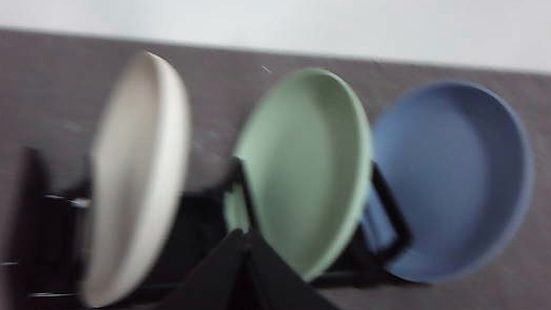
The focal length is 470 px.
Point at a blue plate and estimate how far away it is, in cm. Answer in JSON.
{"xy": [450, 147], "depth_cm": 48.3}
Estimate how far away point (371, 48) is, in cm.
81.9
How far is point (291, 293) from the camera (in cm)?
9.2
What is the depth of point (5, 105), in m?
0.56
